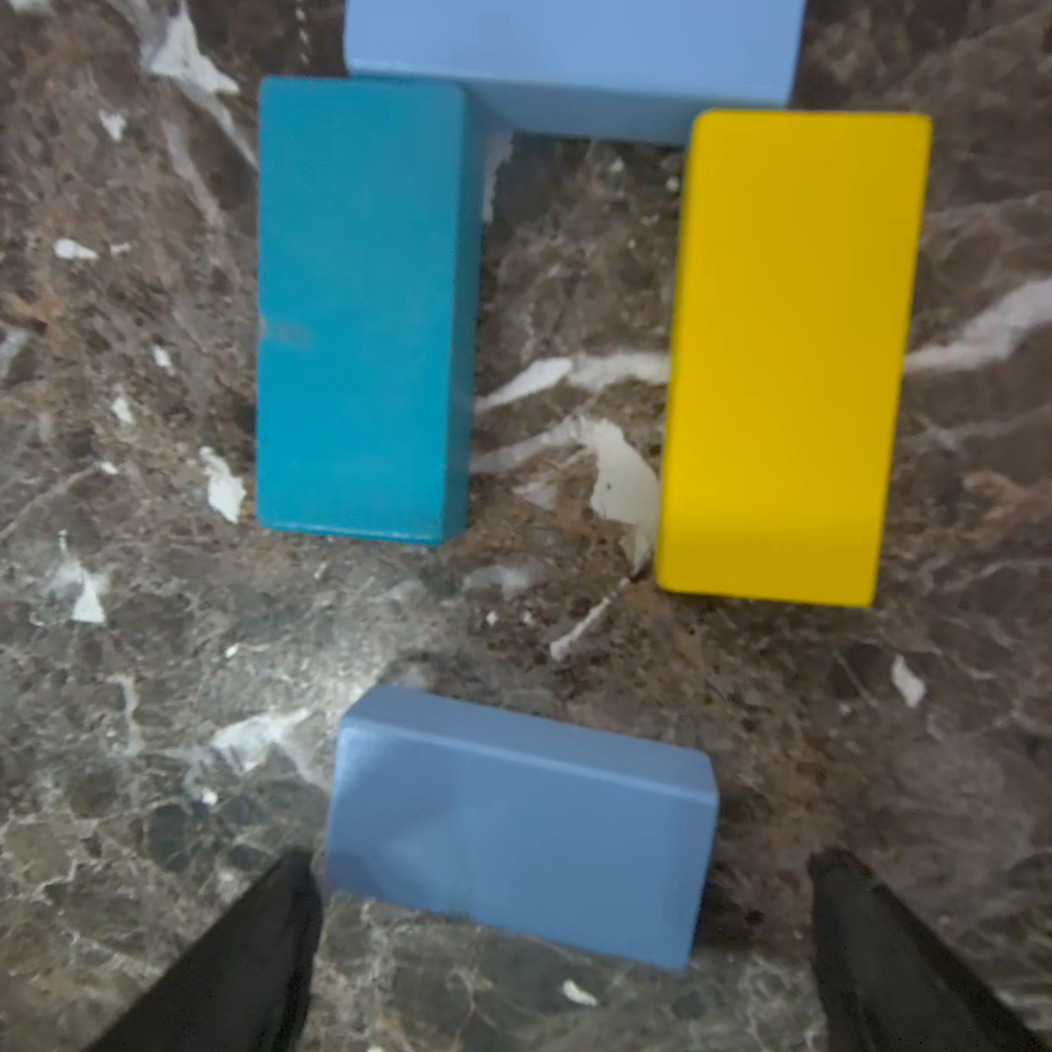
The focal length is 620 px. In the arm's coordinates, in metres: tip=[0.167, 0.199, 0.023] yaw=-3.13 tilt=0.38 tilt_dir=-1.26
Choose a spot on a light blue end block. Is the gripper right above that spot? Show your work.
Light blue end block: pixel (534, 826)
Going straight down, the gripper lands at: (564, 886)
Offset right in the image ≈ -0.005 m
Offset up in the image ≈ 0.009 m
Image right, in the arm's axes = (cos(yaw), sin(yaw)) = (cos(-3.13), sin(-3.13)) = (-1.000, -0.012)
Image up, in the arm's axes = (-sin(yaw), cos(yaw)) = (0.012, -1.000)
Move = offset right × image right + offset up × image up = -0.005 × (-1.000, -0.012) + 0.009 × (0.012, -1.000) = (0.005, -0.009) m
New position = tip + move = (0.167, 0.199) + (0.005, -0.009) = (0.172, 0.190) m
Distance to move = √(0.005² + (-0.009)²) = 0.010 m
Lined up (within 0.02 m)? 0.010 < 0.02, so yes
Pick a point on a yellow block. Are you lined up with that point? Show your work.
Yellow block: pixel (802, 188)
Going straight down, the gripper lands at: (564, 886)
Offset right in the image ≈ 0.031 m
Offset up in the image ≈ 0.095 m
Image right, in the arm's axes = (cos(yaw), sin(yaw)) = (cos(-3.13), sin(-3.13)) = (-1.000, -0.012)
Image up, in the arm's axes = (-sin(yaw), cos(yaw)) = (0.012, -1.000)
Move = offset right × image right + offset up × image up = 0.031 × (-1.000, -0.012) + 0.095 × (0.012, -1.000) = (-0.030, -0.095) m
New position = tip + move = (0.167, 0.199) + (-0.030, -0.095) = (0.137, 0.104) m
Distance to move = √((-0.030)² + (-0.095)²) = 0.100 m
Lined up (within 0.02 m)? 0.100 ≥ 0.02, so no
